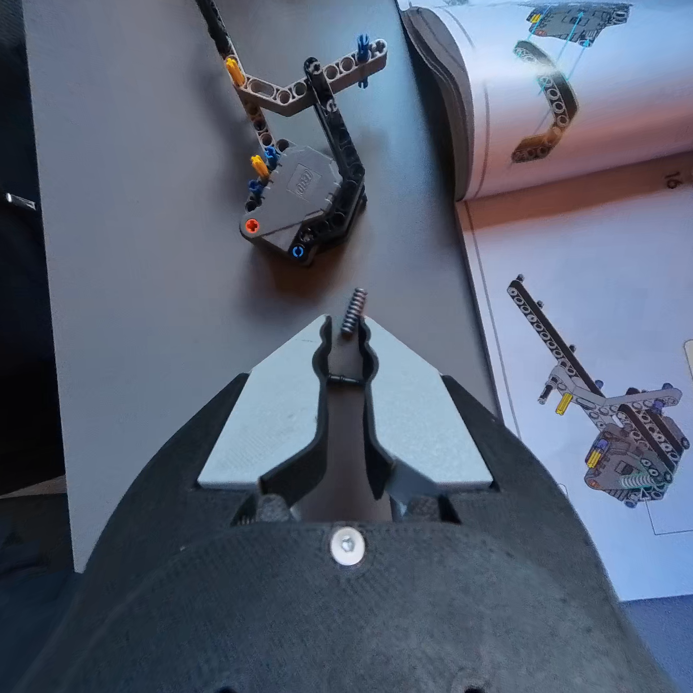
Measured from the camera, is the spot at pixel (352, 609) farther than the spot at pixel (262, 230)?
Answer:
No.
What's the range from the camera to the open instruction booklet near (562, 337)? Reply in plain English.
Answer:
Approximately 0.14 metres.
What is the Euclidean distance between the black pin near (343, 380) and the open instruction booklet near (562, 337)? Reply in plain English.
Answer:
Straight line: 0.11 metres.
Q: distance between the spot at pixel (63, 563) and the spot at pixel (262, 230)? Reply in plain English.
Answer:
0.31 metres
Judge whether the partial Lego Technic assembly near (300, 187) lies more than 0.07 metres away from the camera.
Answer:
Yes.
